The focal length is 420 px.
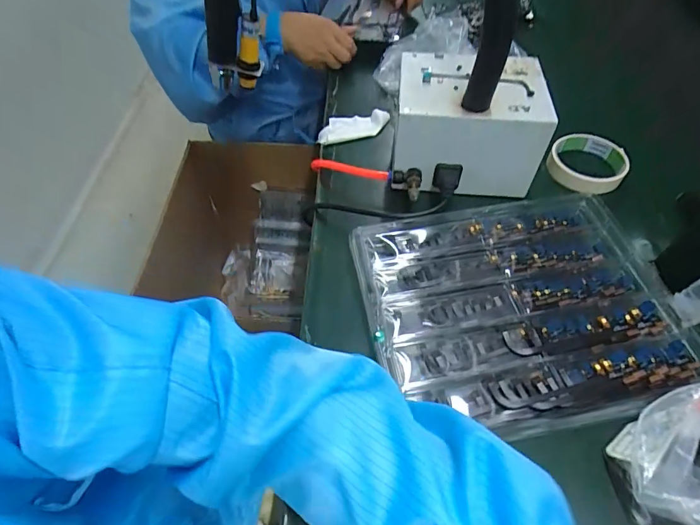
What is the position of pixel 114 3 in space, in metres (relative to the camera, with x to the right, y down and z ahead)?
(-0.392, -0.431, 0.692)

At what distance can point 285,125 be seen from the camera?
2.894ft

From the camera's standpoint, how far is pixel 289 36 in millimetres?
619

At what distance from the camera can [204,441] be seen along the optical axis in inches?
8.89

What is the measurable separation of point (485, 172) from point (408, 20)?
42.9 centimetres

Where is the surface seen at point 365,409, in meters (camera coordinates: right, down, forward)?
(0.009, 0.089, 0.252)

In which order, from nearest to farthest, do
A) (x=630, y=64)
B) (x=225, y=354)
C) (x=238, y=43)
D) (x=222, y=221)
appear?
(x=225, y=354), (x=238, y=43), (x=630, y=64), (x=222, y=221)

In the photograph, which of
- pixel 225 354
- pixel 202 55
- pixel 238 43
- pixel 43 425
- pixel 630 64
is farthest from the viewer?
pixel 630 64

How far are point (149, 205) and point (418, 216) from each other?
877 millimetres

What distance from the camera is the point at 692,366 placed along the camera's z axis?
1.128ft

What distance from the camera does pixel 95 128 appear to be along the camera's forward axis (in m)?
0.90

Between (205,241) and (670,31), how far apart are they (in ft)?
3.58

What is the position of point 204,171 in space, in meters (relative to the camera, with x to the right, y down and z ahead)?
(-0.318, -0.198, 0.910)

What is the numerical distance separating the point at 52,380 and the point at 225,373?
79mm

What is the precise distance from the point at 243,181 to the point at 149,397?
0.75 meters

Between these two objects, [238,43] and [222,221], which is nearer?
[238,43]

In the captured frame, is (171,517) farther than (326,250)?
No

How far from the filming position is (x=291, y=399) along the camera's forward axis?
238 millimetres

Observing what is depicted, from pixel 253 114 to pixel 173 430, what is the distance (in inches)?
29.21

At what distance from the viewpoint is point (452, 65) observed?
0.47 meters

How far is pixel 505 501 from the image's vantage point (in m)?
0.23

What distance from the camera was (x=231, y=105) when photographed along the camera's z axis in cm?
80.2

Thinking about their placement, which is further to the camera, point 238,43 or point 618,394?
point 238,43
